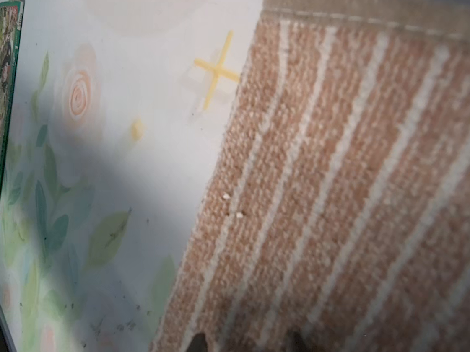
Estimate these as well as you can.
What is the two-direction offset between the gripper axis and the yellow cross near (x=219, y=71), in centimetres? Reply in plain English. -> The in-plane displacement from the gripper axis to the yellow cross near (x=219, y=71) amounts to 0.8 cm to the left and 7.3 cm up.
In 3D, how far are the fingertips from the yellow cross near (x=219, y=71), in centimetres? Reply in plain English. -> The gap from the gripper tips to the yellow cross near (x=219, y=71) is around 9.8 cm.
